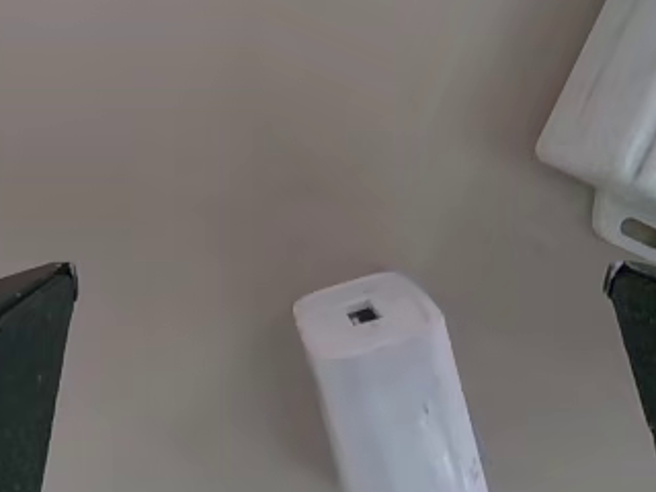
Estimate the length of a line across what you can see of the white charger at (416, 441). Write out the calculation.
True span ≈ 2.5 cm
Edges: (338, 464), (472, 425)
Span in the image = √((472 - 338)² + (464 - 425)²) = 140 px
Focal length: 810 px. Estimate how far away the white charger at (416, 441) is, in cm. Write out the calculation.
Depth = focal length · true span / span in the image = 810 · 2.5 / 140 = 14.5 cm
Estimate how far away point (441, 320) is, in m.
0.140
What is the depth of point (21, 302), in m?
0.085
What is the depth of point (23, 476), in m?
0.082
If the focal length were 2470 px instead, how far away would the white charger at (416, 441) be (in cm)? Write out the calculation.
Depth = focal length · true span / span in the image = 2470 · 2.5 / 140 = 44.1 cm
